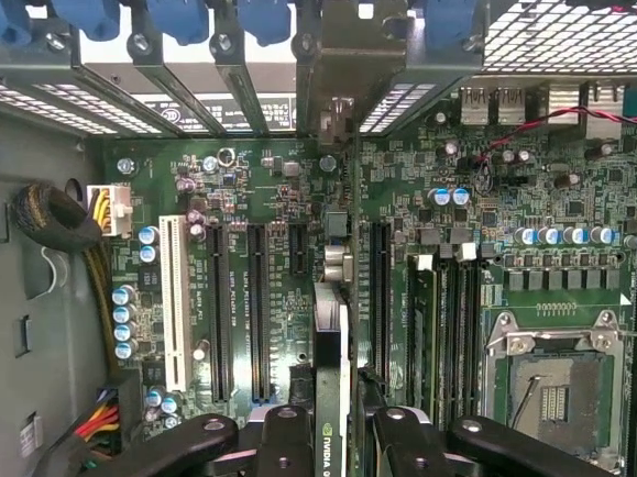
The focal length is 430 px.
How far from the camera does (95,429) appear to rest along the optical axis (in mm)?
183

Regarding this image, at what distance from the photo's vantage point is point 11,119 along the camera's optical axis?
15.4 cm

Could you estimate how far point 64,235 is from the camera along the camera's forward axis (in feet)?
0.516

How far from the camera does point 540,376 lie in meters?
0.230

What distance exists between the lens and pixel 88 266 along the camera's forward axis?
0.206m

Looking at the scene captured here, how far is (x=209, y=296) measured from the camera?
0.218 metres

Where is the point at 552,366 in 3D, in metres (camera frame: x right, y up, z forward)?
(0.125, -0.069, 0.230)

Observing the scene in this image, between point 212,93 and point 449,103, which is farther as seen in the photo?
point 449,103

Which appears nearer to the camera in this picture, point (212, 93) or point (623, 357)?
point (212, 93)

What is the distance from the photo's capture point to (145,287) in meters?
0.214

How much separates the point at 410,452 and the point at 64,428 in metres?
0.168

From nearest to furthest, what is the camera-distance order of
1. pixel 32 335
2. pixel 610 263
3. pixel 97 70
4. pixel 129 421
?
pixel 97 70 → pixel 32 335 → pixel 129 421 → pixel 610 263

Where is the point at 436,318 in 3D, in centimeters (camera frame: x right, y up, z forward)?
(6.1, -4.1, 22.4)

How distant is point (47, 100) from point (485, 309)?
213 millimetres

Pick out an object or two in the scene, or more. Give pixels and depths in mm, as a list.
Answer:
- gpu (331, 381): 128 mm
- case (17, 262): 157 mm
- motherboard (492, 229): 224 mm
- blue latches (176, 4): 93 mm

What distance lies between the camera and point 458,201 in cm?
21.3

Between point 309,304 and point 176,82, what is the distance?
131mm

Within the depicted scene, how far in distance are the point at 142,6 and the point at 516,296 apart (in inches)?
8.29
